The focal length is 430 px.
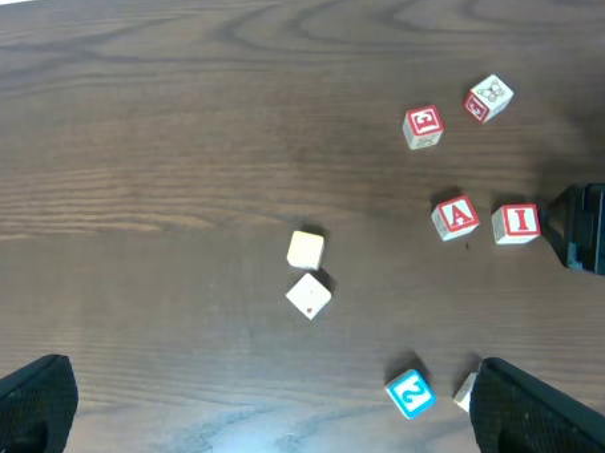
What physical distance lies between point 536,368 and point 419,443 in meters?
0.124

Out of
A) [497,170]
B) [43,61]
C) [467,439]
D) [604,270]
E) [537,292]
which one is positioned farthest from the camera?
[43,61]

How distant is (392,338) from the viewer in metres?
0.417

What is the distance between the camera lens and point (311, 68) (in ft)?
1.664

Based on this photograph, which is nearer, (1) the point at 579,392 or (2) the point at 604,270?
(2) the point at 604,270

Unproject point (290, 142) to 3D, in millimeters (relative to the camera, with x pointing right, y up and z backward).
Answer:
(-14, 93, -482)

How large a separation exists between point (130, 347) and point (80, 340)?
58 mm

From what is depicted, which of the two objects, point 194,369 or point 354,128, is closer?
point 194,369

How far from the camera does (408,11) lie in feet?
1.704

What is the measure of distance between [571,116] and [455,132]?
0.117 m

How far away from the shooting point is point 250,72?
512mm

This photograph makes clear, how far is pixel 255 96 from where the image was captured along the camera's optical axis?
503mm

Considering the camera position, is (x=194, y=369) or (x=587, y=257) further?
(x=194, y=369)

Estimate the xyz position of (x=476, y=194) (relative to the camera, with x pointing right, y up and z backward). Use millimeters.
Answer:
(175, 32, -450)

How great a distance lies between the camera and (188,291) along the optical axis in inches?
17.43

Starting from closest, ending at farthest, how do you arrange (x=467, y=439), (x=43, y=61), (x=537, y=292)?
1. (x=467, y=439)
2. (x=537, y=292)
3. (x=43, y=61)

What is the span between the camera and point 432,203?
1.478 feet

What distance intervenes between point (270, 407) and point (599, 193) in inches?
12.60

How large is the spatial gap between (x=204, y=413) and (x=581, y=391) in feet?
1.115

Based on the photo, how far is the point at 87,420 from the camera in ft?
1.354

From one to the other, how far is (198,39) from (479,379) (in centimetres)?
54.0

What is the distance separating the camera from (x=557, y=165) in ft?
1.486

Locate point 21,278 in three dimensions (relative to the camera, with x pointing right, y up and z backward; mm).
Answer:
(-316, -58, -460)
